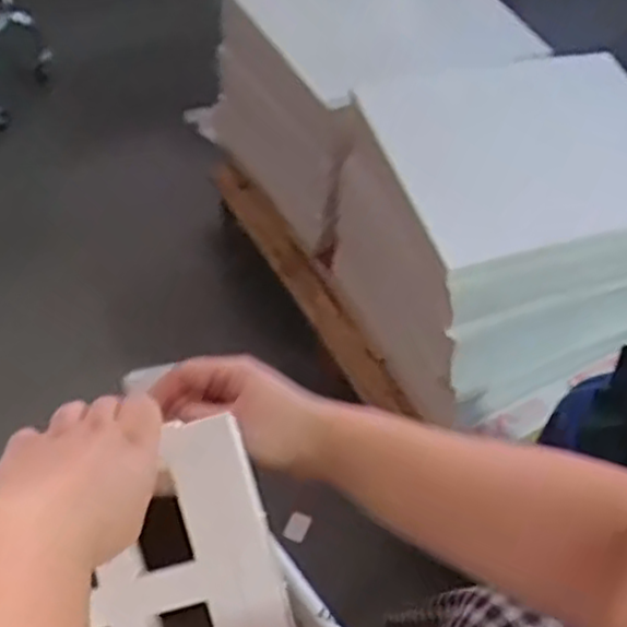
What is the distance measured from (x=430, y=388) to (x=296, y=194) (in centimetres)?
44.0

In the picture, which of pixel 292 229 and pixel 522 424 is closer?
pixel 522 424

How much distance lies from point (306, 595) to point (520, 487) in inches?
7.75

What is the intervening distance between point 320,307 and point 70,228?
2.369 ft

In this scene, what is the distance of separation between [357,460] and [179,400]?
13.0 centimetres

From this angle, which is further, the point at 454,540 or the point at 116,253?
the point at 116,253

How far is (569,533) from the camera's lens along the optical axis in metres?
0.413

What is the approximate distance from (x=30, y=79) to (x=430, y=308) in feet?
4.290

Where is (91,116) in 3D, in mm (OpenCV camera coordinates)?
(-500, -440, 1917)

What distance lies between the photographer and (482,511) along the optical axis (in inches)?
17.71

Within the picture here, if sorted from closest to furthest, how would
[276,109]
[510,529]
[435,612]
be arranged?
[510,529]
[435,612]
[276,109]

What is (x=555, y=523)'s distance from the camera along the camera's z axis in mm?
419

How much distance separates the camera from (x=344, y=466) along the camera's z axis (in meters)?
0.487

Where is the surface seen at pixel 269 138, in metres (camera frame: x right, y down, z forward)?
(-0.072, -0.291, 1.391)

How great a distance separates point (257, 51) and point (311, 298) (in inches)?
15.92

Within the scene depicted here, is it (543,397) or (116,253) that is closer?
(543,397)

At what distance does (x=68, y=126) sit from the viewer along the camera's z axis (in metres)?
1.920

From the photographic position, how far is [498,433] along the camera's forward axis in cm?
117.5

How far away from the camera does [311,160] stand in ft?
4.316

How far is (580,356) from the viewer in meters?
1.180

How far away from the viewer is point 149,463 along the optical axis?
44.2 centimetres

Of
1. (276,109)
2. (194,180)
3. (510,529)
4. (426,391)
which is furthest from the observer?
(194,180)

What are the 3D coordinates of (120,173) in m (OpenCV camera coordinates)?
(-0.419, -0.302, 1.834)
